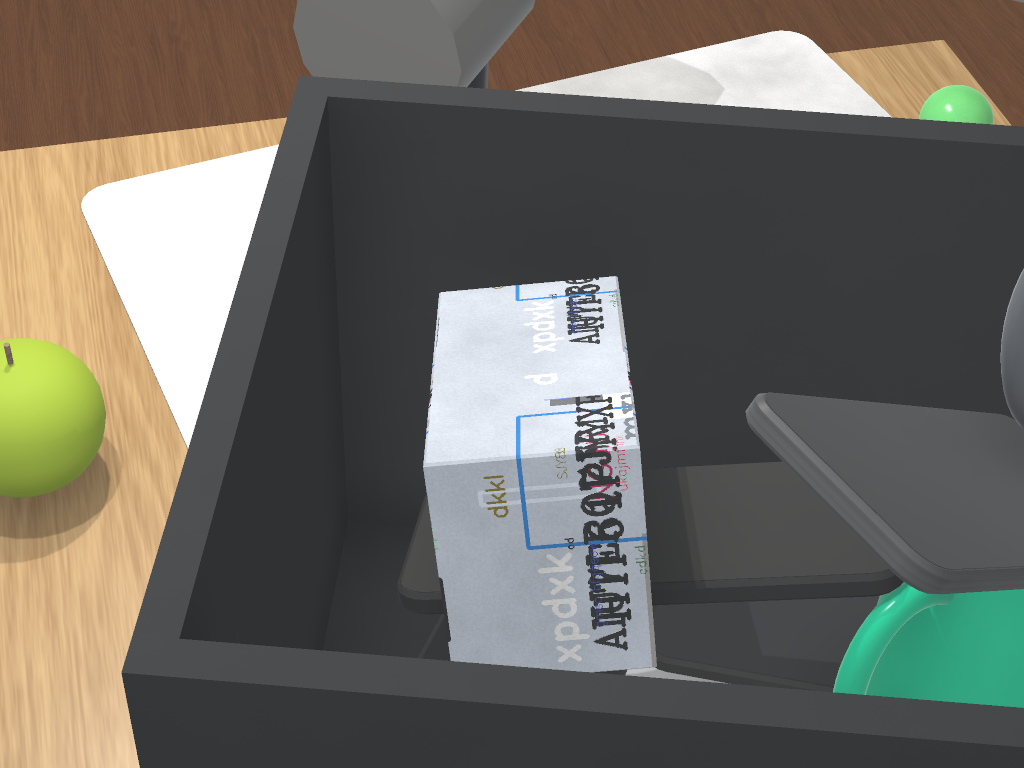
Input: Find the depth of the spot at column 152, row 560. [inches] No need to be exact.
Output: ~29 inches
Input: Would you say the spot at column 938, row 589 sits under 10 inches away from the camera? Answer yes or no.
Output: no
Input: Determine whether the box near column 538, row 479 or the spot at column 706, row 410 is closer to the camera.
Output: the box near column 538, row 479
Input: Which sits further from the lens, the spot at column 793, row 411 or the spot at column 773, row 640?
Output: the spot at column 773, row 640
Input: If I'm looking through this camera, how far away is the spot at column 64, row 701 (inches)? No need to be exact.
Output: ~27 inches
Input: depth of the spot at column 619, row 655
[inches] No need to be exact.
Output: ~21 inches
